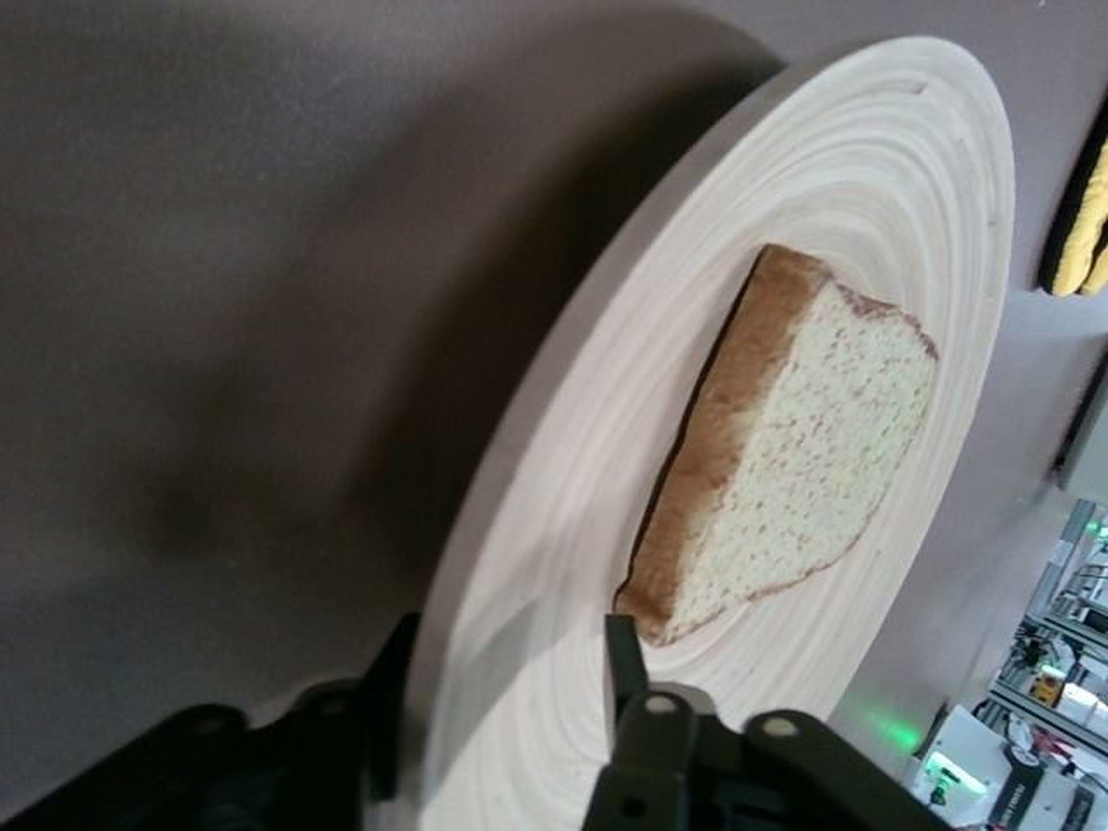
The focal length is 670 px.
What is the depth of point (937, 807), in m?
1.075
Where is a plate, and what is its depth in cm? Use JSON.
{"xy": [868, 160], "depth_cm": 17.7}
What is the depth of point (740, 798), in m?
0.104
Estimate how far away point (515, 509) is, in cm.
11.4
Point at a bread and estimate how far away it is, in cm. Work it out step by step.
Pixel: (814, 393)
Opposite edges: (703, 624), (860, 297)
Apparent span = sqrt((860 - 703)**2 + (624 - 297)**2) = 363 px
Physical span ~ 10.9 cm
Distance from the camera = focal length * physical span / apparent span = 670 * 10.9 / 363 = 20.1 cm
